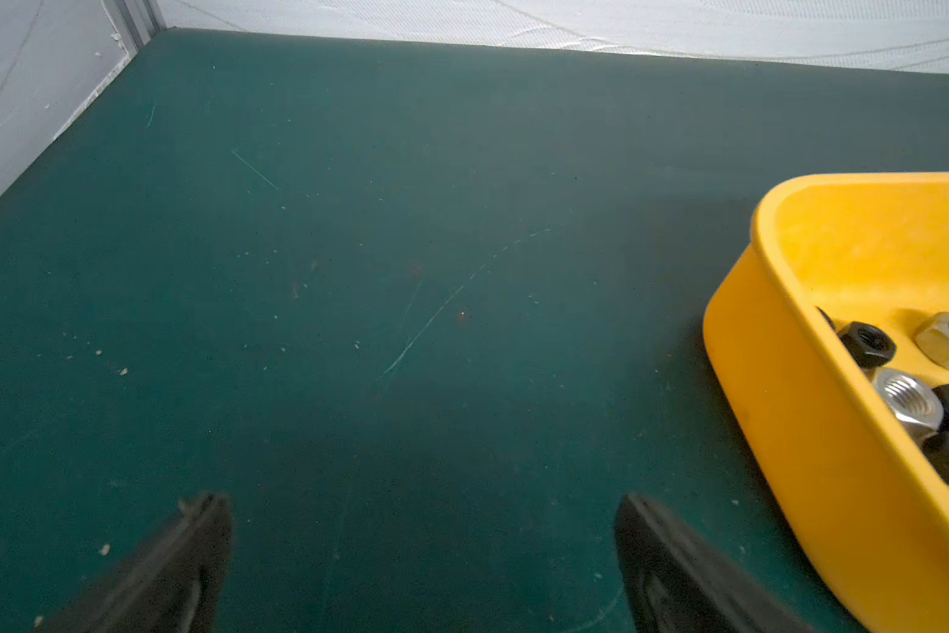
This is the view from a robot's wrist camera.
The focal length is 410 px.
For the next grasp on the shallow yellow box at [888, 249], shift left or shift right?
Right.
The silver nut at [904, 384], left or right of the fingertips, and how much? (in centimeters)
Maybe 19.8 centimeters to the right.
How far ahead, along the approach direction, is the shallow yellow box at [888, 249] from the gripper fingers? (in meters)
Approximately 0.115 meters.
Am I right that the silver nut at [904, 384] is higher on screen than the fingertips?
Yes.
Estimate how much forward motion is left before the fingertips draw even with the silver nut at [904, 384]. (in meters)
0.071 meters in the pointing direction.
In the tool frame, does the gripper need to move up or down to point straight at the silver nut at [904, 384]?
Move down.
